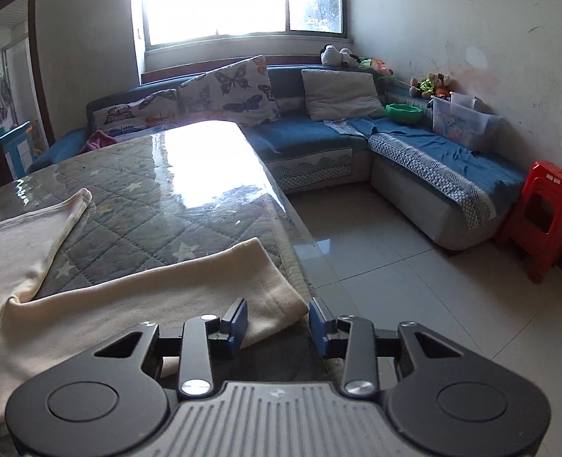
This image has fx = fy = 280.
Q: Please report the distance between the lens and the blue sofa located at (315, 139). Round it. Tell me briefly.
A: Somewhere near 144 cm.
Q: Could you check which is nearer to the camera, the surface at (156, 134) or the surface at (163, 117)? Tell me briefly.
A: The surface at (156, 134) is nearer.
Q: How far does the surface at (332, 293) lie from the point of view of this shot? Round it. Tell me briefly.
A: I'd estimate 20 cm.
